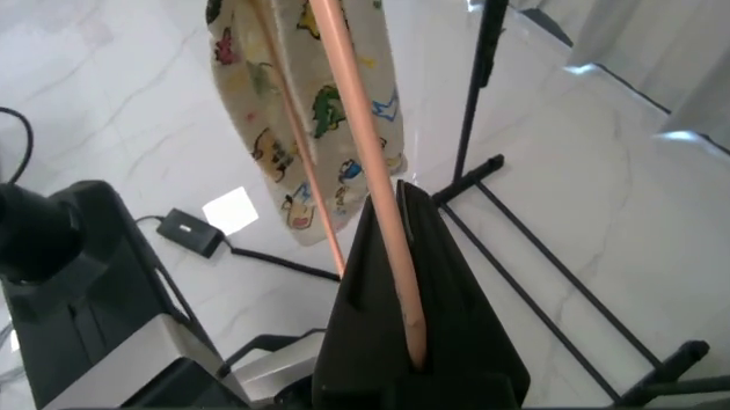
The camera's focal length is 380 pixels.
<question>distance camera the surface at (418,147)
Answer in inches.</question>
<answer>approximately 52.6 in</answer>
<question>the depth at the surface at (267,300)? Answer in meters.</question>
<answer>approximately 1.111 m</answer>
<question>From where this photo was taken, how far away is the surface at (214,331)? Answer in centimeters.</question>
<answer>approximately 107.8 cm</answer>
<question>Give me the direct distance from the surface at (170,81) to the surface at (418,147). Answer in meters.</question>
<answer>approximately 1.107 m</answer>
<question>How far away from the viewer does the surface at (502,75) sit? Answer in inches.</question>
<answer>approximately 57.6 in</answer>
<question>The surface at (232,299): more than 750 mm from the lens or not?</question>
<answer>yes</answer>
